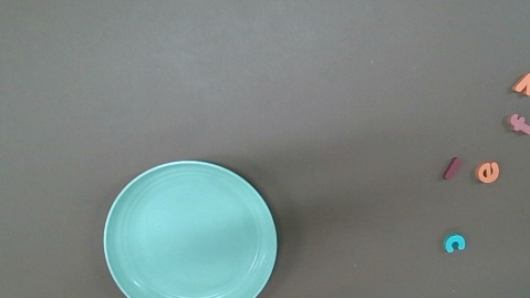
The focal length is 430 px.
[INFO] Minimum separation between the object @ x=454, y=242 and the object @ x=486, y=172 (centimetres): 6.9 centimetres
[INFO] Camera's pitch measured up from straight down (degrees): 8 deg
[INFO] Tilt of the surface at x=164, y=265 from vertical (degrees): 88 deg
